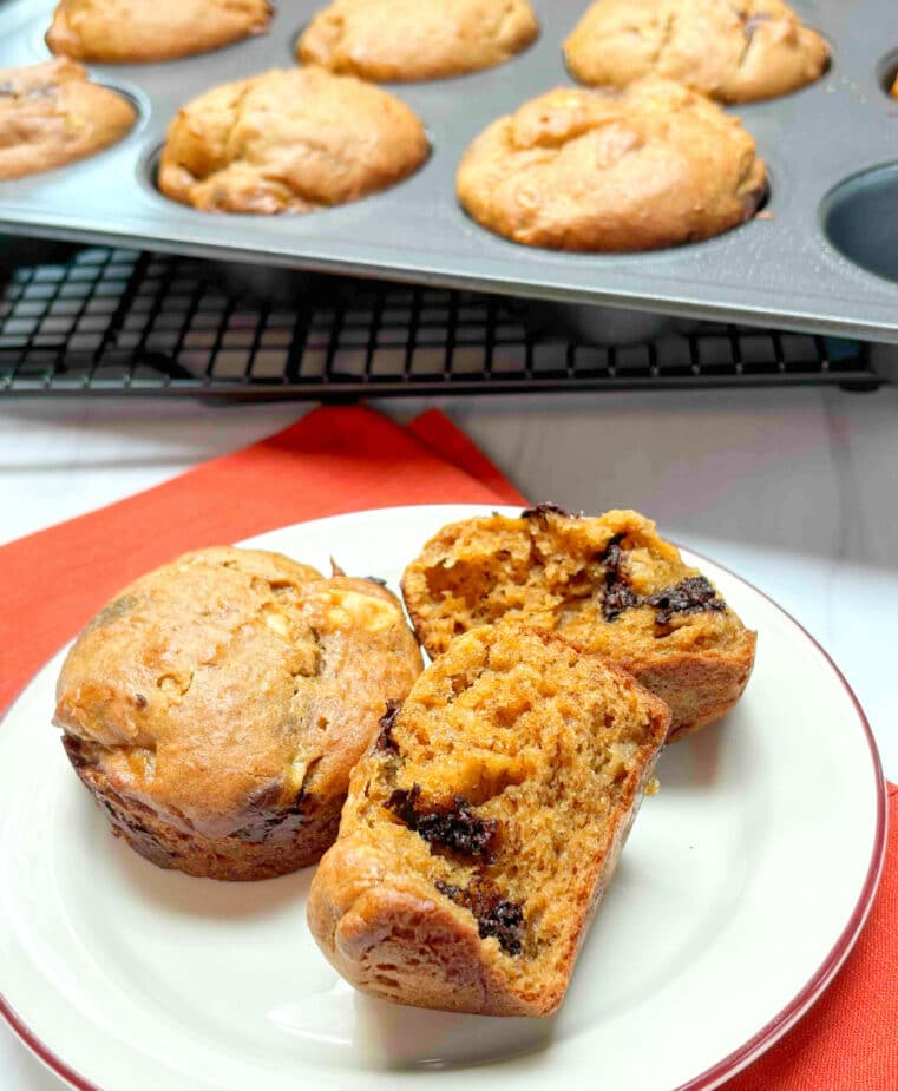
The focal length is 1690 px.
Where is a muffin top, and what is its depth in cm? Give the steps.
Pixel: (235, 685)
Opposite edges: (58, 724), (415, 643)
Span in the image = √((415 - 58)² + (724 - 643)²) = 366 px
True span ≈ 6.9 cm
Distance = focal length × true span / span in the image = 1690 × 6.9 / 366 = 31.9 cm
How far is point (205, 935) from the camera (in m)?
0.31
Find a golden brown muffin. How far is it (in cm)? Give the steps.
Pixel: (489, 826)
Opposite edges: (389, 999), (584, 656)
Span in the image = √((584 - 389)² + (999 - 656)²) = 395 px
True span ≈ 6.7 cm
Distance = focal length × true span / span in the image = 1690 × 6.7 / 395 = 28.7 cm
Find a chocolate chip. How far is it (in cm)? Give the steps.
Pixel: (446, 825)
Opposite edges: (388, 800), (495, 846)
Span in the image = √((495 - 388)² + (846 - 800)²) = 116 px
True span ≈ 1.9 cm
Distance = focal length × true span / span in the image = 1690 × 1.9 / 116 = 27.7 cm
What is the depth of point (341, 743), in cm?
31.2
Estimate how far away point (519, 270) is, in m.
0.41
